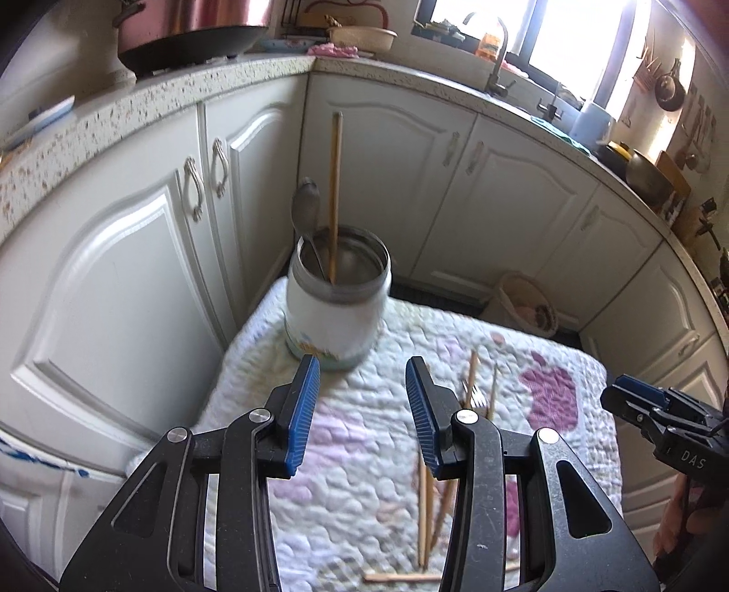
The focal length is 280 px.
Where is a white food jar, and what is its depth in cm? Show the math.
Pixel: (332, 323)
Endpoints: (287, 286), (383, 309)
Size in the image = sqrt((383 - 287)^2 + (309 - 286)^2) = 99 px
True size: about 8.9 cm
Distance from the camera = focal length * true size / size in the image = 280 * 8.9 / 99 = 25.2 cm
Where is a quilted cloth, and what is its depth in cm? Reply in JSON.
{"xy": [345, 518], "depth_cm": 20.3}
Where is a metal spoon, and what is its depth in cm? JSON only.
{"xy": [305, 202], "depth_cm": 21.7}
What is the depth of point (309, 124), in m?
0.683
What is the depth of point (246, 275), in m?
0.672
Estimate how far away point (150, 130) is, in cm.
20.7
